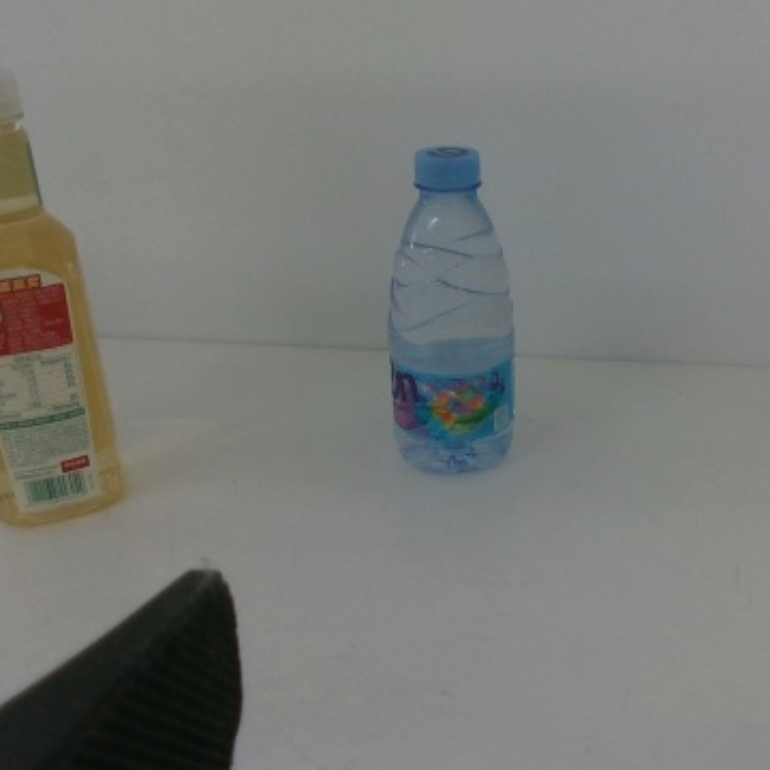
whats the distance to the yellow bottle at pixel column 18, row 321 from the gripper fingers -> approximately 0.371 metres
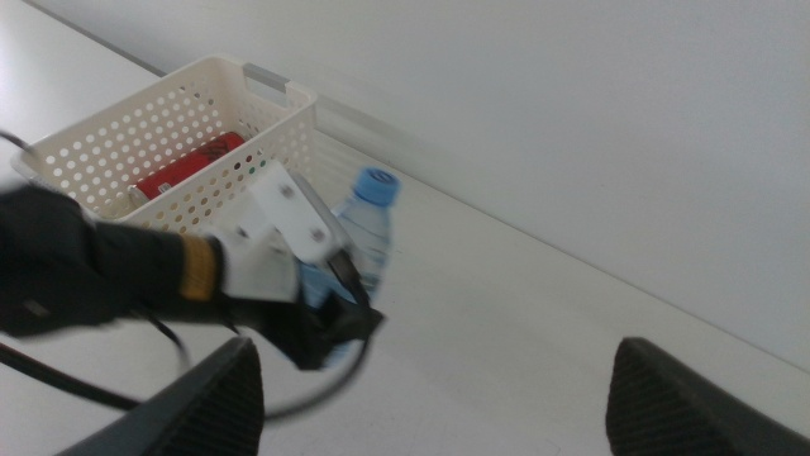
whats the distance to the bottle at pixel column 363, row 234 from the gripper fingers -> approximately 0.296 metres
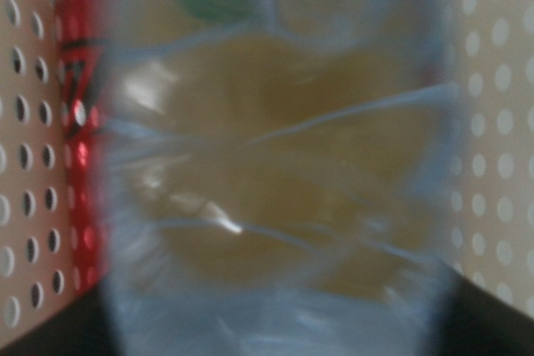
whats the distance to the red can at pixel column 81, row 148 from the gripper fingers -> approximately 0.114 metres
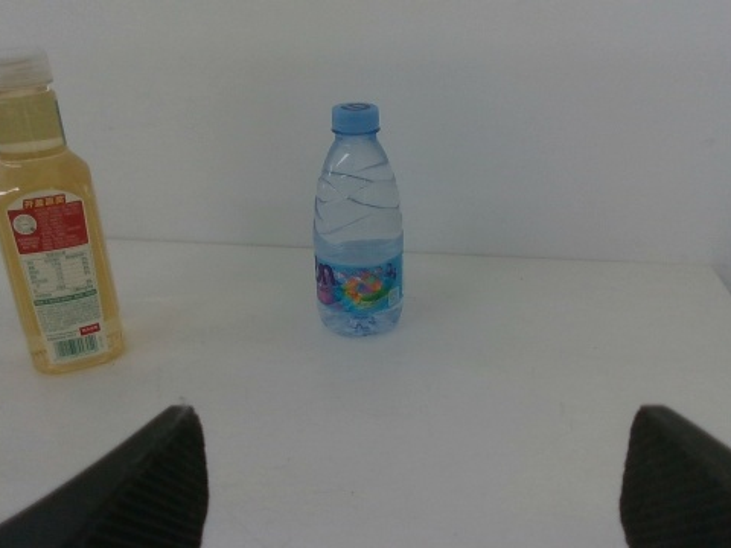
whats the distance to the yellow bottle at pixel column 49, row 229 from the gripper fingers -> approximately 0.371 metres
